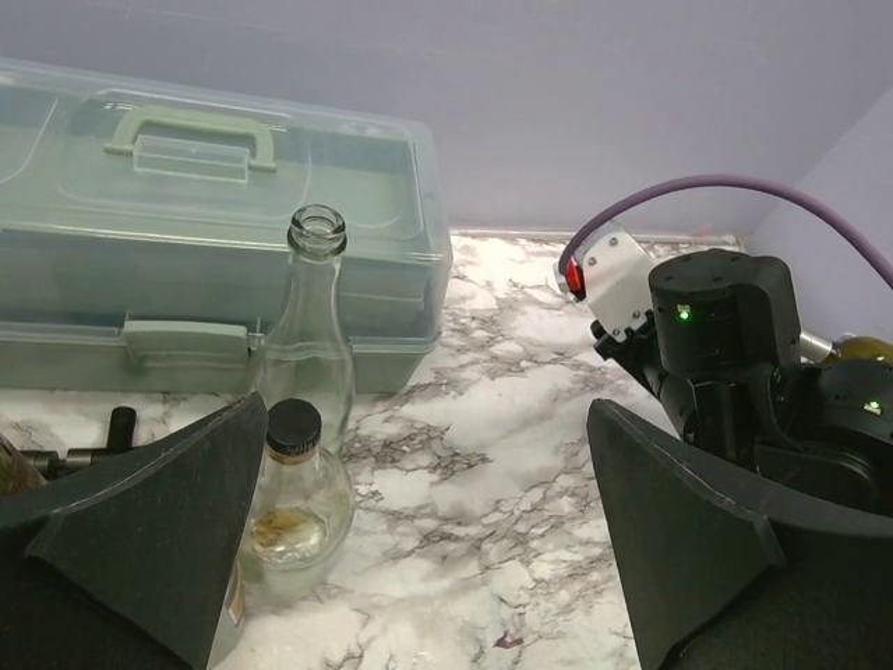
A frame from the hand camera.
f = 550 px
Operator: The small bottle located at (304, 363) sideways from the fingers: how far? (in inches)
Robot: Approximately 3.7 inches to the left.
Operator: Tell me how much farther the gripper must advance to line up with the small bottle located at (304, 363). (in inches)
Robot: 5.9 inches more.
